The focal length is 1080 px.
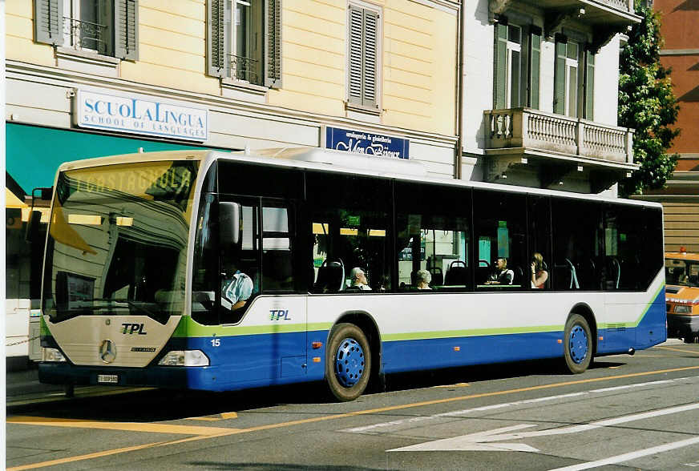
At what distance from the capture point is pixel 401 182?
1332 centimetres

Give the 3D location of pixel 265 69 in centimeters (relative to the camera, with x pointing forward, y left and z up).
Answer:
(2056, 160, 317)

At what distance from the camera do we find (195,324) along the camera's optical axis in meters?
10.3

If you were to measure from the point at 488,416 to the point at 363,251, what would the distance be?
8.88ft

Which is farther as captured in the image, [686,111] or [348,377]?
[686,111]

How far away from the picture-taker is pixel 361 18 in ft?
75.5

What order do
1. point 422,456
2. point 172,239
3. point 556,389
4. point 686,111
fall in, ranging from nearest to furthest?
1. point 422,456
2. point 172,239
3. point 556,389
4. point 686,111

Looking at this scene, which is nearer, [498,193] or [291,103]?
[498,193]

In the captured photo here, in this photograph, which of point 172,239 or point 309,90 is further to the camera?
point 309,90

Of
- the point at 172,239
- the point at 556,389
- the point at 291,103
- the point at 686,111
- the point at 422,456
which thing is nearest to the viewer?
the point at 422,456

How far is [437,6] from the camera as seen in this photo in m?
25.3

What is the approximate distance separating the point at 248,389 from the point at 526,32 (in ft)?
57.0

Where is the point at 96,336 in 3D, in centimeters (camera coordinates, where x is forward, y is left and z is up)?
(1070, 251, -100)

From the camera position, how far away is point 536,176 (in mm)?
28234

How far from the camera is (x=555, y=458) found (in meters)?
8.21

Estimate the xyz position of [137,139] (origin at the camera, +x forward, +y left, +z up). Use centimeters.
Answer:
(1812, 356, 161)

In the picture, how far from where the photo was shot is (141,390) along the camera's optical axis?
13.8 metres

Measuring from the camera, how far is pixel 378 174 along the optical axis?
13.0 m

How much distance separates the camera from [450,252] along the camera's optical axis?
14.0m

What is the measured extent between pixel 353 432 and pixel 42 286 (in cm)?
380

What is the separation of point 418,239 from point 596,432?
431 centimetres

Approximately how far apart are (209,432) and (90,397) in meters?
3.74

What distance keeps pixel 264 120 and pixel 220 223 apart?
10314mm
